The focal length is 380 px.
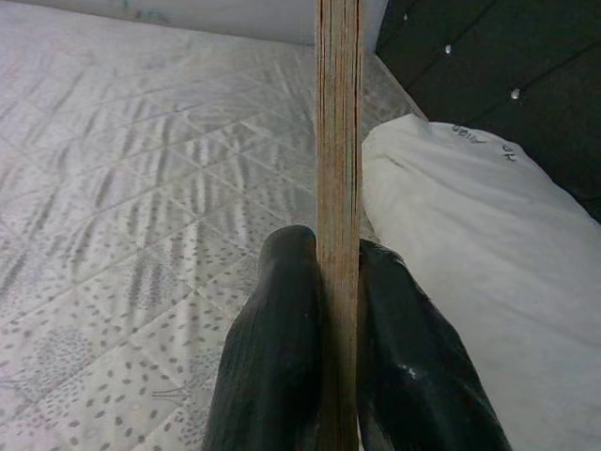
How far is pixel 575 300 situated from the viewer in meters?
0.38

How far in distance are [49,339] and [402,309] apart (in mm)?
455

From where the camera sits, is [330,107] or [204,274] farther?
[204,274]

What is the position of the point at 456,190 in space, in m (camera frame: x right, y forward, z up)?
(0.204, 0.501, 0.048)

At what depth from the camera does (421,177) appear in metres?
0.53

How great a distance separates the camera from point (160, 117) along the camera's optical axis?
29.51 inches

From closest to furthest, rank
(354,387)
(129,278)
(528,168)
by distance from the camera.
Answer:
(354,387)
(129,278)
(528,168)

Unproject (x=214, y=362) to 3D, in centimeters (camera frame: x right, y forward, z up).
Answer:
(-9.9, 42.0, -15.2)

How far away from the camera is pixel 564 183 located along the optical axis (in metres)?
0.63

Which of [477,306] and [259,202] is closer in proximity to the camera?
[477,306]

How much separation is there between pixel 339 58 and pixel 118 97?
2.704ft

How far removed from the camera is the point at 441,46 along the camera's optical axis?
3.032 feet

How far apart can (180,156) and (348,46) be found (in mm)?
642

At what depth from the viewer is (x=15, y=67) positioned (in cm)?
78.1

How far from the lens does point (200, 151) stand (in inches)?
27.48

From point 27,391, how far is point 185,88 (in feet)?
2.24

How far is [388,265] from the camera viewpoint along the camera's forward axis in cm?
7.7

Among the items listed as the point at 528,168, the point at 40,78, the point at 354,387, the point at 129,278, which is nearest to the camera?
the point at 354,387

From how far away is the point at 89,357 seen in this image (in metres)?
0.40

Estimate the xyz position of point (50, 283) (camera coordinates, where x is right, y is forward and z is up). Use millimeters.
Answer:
(-301, 446, -68)

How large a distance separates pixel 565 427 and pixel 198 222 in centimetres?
48.8

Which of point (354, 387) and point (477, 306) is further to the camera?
point (477, 306)

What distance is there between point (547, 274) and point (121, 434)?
459 millimetres
